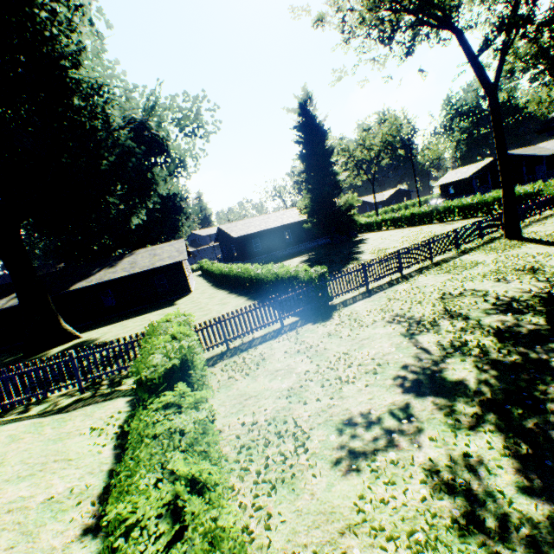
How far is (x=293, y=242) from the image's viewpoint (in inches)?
1599

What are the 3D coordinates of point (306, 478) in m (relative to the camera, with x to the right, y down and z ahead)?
(0.50, 3.35, 4.61)

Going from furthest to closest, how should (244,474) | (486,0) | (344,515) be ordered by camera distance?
1. (486,0)
2. (244,474)
3. (344,515)

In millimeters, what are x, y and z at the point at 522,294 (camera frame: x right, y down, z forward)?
(7953, 575, 8977)

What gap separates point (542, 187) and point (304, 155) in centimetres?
2401

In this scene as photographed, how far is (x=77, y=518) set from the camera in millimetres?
4410

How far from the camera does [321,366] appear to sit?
7.95 m

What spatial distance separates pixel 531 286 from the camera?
955 cm

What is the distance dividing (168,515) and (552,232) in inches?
840

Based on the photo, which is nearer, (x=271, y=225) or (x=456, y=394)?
(x=456, y=394)

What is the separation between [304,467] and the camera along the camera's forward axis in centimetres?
484

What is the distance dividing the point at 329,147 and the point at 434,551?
39.5 metres

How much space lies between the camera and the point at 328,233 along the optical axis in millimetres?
43094

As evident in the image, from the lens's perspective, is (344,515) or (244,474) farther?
(244,474)

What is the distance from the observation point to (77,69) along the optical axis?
14281 millimetres

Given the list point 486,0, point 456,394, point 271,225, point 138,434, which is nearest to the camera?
point 138,434

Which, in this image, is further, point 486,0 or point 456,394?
point 486,0

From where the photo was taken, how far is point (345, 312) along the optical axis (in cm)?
1175

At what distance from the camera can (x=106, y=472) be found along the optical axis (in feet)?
17.8

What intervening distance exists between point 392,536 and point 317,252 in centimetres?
3279

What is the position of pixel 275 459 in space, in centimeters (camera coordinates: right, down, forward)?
(-2, 339, 516)

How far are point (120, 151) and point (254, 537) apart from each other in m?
19.1

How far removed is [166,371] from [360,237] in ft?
122
